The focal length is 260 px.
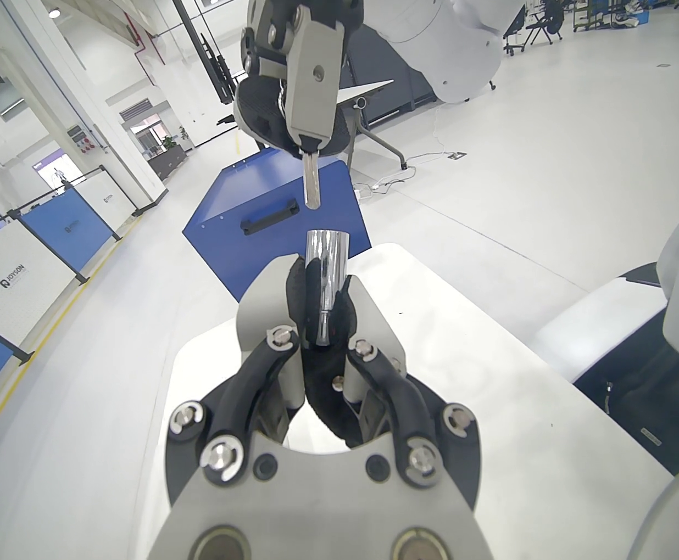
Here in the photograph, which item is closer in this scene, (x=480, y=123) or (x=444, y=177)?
(x=444, y=177)

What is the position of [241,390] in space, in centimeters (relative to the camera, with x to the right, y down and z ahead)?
(-2.7, 3.0, 7.0)

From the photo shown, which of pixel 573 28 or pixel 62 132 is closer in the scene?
pixel 62 132

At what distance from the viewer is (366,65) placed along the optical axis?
132.29 inches

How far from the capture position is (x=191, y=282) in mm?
2222

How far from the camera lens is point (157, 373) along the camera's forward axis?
4.880ft

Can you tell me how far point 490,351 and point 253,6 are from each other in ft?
1.425

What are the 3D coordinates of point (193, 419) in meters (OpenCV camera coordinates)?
(-0.041, 0.039, 0.069)

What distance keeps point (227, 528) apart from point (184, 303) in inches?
90.76

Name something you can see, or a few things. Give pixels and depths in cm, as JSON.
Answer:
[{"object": "lock", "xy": [327, 257], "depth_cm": 11.7}]

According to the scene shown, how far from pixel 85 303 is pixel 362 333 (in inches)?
155.83

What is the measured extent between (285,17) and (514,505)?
0.412m

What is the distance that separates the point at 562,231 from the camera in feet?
4.465

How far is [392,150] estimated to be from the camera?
8.279 feet

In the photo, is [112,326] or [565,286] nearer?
[565,286]

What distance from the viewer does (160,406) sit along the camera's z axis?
50.88 inches

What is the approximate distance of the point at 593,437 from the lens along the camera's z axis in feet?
0.864

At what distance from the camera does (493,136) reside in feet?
8.151
